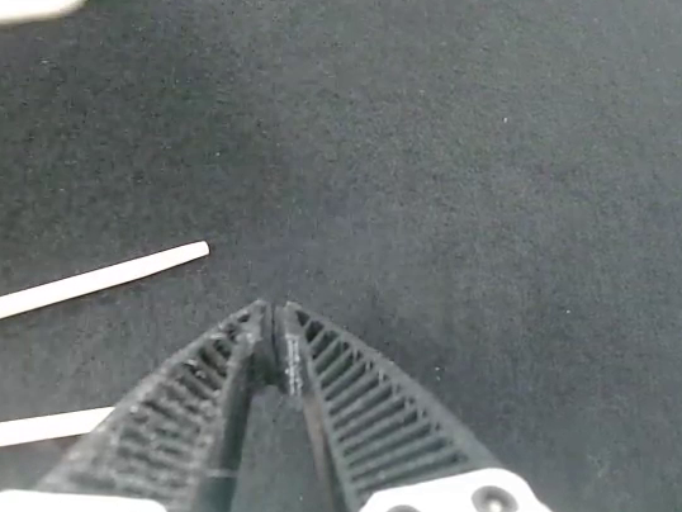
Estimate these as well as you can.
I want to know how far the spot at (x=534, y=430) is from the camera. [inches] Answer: 7.3 in.
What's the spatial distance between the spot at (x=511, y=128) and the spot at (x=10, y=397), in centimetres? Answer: 19.7 cm.
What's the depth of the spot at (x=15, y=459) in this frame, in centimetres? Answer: 14.7 cm.
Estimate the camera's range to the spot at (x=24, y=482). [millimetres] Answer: 145 mm.
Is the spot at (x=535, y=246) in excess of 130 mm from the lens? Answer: Yes.
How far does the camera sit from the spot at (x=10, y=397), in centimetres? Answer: 15.2 cm.
